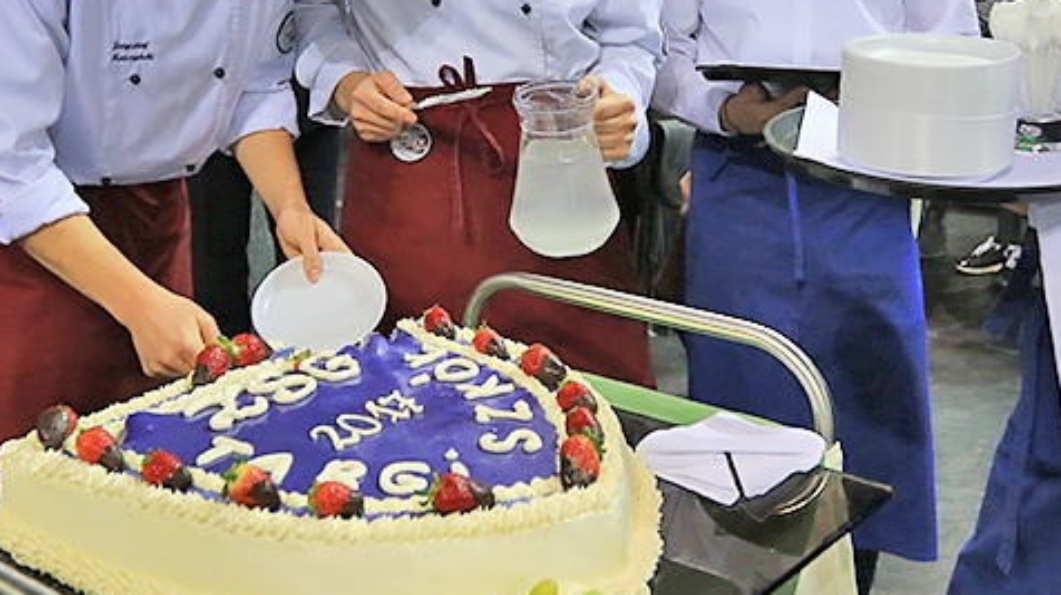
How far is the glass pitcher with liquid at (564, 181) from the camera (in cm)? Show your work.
Opposite edges: (564, 82), (564, 259)
Real size ≈ 20.9 cm
Size in pixels = 259 - 82 = 177 px
Focal length ≈ 1340 px
Depth = focal length · real size / size in pixels = 1340 · 20.9 / 177 = 158.2 cm
